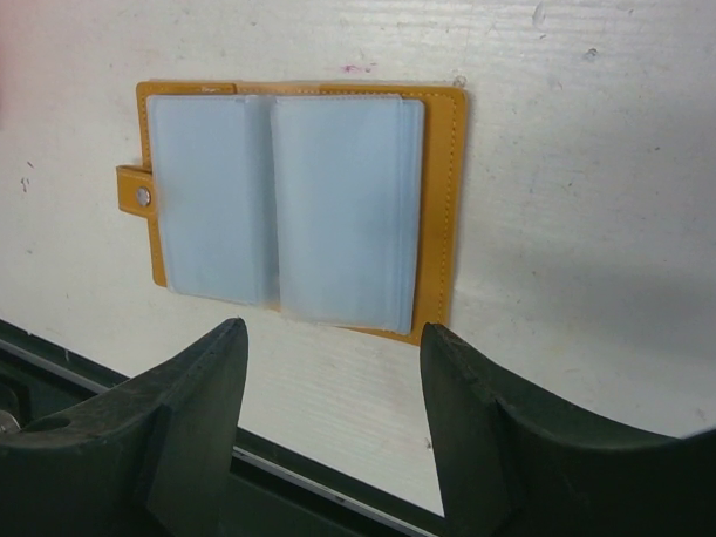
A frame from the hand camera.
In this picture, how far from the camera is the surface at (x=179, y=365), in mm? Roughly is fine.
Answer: about 104 mm
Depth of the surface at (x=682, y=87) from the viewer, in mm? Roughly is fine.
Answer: about 158 mm
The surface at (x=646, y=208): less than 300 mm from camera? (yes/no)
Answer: yes
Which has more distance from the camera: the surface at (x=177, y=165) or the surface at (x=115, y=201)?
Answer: the surface at (x=115, y=201)
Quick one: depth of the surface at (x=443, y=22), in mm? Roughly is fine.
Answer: about 180 mm
